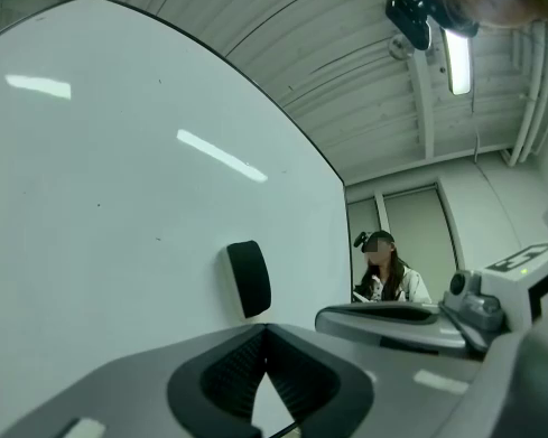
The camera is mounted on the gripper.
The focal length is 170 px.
Input: how far is it the point at 212,100 to the point at 150,235
I need it in inches.
Output: 11.2 inches.
Input: how far is it the point at 395,119 to the eraser at 249,278
I need it in inches.
Output: 83.2 inches.
Input: how far is it the point at 167,331 to the point at 111,234
I need it in inches.
Output: 4.8 inches.
Input: how far is it the point at 187,176 to the point at 142,278
I need it in inches.
Output: 5.7 inches.
Input: How far does the eraser at 249,278 lie from the point of view of this shot (inches)?
Output: 8.6 inches.
Input: which one closer to camera, the point at 150,235 or the point at 395,119?
Output: The point at 150,235.
Input: how much further is the point at 212,100 than the point at 142,278 from the cam
I need it in inches.
Output: 5.9 inches.
